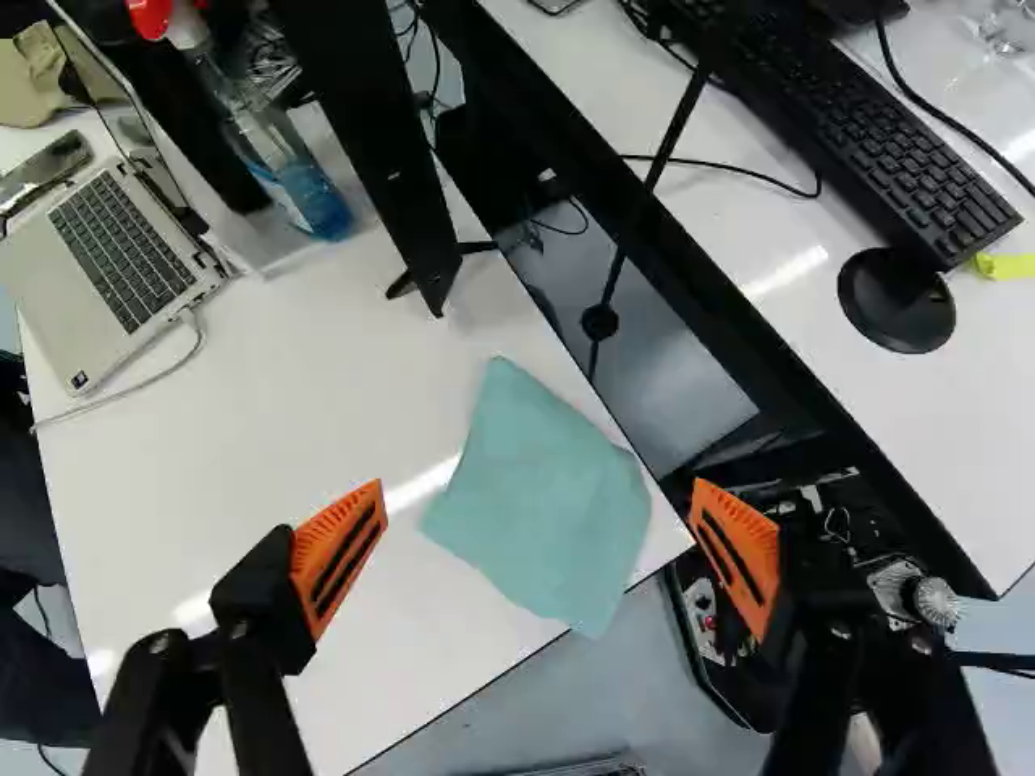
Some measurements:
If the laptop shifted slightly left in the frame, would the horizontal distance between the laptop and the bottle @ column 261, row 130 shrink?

No

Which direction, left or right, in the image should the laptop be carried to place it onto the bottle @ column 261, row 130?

Right

